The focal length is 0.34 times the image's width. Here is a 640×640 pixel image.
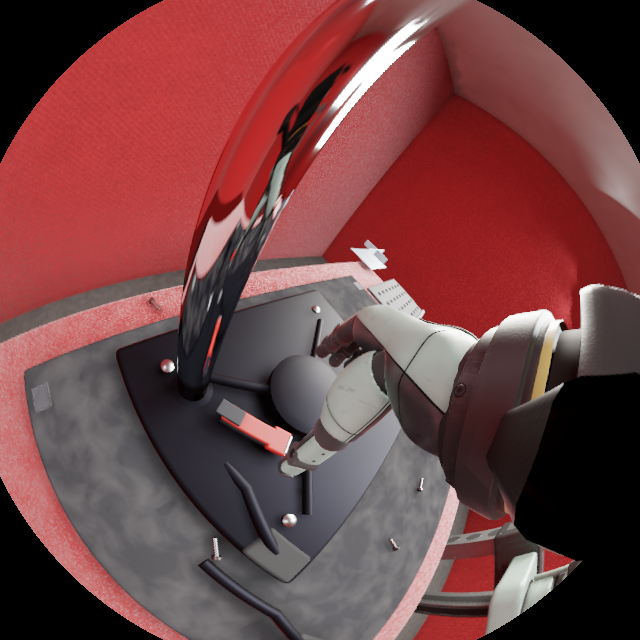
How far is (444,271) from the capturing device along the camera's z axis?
5.790 feet

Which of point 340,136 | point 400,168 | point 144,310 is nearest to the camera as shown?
point 144,310

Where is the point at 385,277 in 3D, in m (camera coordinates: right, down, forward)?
(0.684, -0.444, 2.142)

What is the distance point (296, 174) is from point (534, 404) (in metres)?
0.10

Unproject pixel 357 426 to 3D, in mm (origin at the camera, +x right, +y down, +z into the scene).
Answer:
(17, 48, 88)

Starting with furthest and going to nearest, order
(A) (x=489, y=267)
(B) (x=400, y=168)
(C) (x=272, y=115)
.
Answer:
1. (B) (x=400, y=168)
2. (A) (x=489, y=267)
3. (C) (x=272, y=115)

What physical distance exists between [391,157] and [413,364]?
2.33m

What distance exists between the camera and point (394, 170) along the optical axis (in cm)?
172.5

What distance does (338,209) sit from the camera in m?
1.91

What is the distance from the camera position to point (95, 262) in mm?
660

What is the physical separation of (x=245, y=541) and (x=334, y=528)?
0.13 meters

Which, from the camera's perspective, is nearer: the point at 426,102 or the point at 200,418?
the point at 200,418

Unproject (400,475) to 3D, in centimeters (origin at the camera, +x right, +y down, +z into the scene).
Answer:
(16.9, 32.6, 34.6)

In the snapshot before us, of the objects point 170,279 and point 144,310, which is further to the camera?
point 170,279

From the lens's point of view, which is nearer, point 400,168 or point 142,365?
point 142,365

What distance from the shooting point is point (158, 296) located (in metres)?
0.33

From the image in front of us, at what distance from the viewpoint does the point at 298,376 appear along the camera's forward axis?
0.33 meters

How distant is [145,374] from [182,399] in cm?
6.2

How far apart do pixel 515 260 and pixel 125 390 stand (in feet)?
7.84

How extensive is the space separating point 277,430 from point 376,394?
224 mm

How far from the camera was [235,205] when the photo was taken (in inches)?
3.04

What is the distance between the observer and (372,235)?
6.865ft

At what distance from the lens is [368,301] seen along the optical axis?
74.1 cm
